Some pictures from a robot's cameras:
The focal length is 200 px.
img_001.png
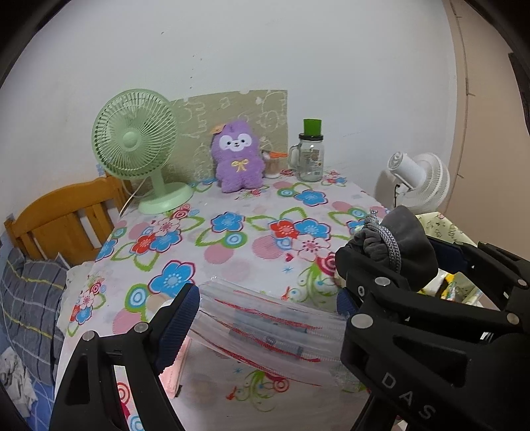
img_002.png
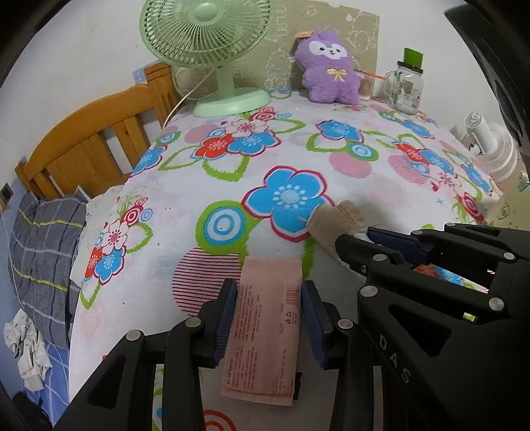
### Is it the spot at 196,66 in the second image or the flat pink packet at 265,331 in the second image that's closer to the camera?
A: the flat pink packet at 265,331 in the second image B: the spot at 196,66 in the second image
A

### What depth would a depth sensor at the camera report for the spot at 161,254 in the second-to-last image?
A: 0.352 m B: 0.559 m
A

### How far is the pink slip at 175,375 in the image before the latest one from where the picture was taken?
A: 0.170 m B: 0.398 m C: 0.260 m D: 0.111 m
A

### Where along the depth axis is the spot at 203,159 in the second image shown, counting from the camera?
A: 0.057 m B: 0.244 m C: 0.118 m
B

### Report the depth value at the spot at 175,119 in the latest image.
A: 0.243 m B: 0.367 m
B

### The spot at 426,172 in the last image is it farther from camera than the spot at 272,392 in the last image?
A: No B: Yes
B

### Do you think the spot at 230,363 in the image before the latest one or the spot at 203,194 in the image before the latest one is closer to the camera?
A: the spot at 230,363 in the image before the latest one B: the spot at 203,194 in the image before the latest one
A

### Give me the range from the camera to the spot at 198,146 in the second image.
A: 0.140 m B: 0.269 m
B

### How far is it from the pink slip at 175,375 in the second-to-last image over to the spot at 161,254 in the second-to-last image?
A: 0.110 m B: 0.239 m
B

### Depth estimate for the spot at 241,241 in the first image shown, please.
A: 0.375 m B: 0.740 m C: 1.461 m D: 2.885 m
A

